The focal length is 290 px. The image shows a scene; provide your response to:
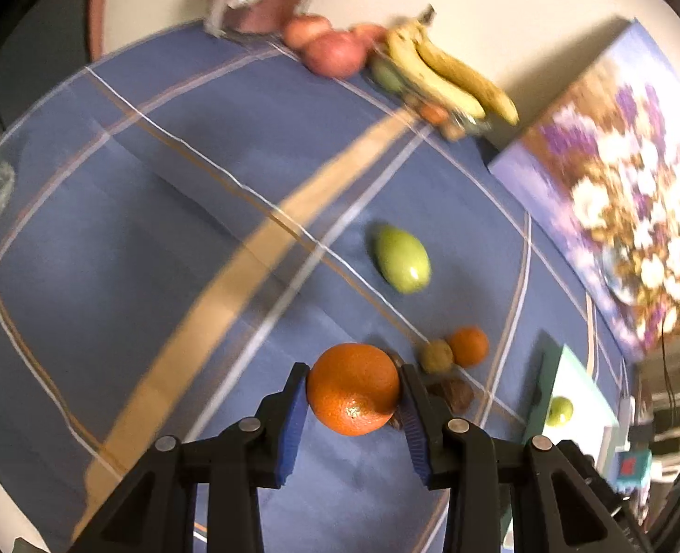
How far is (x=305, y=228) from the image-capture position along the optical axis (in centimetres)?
21.7

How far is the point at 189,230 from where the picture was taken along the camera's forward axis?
184mm

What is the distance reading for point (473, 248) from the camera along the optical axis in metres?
0.278

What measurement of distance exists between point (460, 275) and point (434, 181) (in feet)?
0.365

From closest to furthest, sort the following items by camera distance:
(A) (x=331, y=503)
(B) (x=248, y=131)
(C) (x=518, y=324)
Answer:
(A) (x=331, y=503)
(B) (x=248, y=131)
(C) (x=518, y=324)

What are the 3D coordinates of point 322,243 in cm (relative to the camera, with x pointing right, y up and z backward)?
(-1.4, 2.5, -21.7)

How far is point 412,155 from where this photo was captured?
0.976 feet

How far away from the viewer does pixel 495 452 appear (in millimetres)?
60

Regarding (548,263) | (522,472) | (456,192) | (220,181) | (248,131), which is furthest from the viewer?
(548,263)

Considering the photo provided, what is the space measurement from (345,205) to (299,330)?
0.113 metres

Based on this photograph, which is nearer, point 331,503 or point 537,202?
point 331,503

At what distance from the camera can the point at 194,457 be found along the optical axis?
2.35 inches

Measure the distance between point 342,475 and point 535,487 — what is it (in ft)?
0.501

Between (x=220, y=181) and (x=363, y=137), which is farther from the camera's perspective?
(x=363, y=137)

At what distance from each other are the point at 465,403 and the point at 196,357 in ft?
0.628

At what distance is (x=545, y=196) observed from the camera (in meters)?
0.336

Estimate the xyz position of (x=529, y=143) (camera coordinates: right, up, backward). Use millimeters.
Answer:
(261, 191, -303)

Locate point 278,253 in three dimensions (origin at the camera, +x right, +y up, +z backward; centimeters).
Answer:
(-4.4, 1.6, -20.2)

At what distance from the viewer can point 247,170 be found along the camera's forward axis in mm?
218

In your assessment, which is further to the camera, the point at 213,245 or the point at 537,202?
the point at 537,202

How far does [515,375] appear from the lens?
24.4 centimetres

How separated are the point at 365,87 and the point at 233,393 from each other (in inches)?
15.15

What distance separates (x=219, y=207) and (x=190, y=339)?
99mm
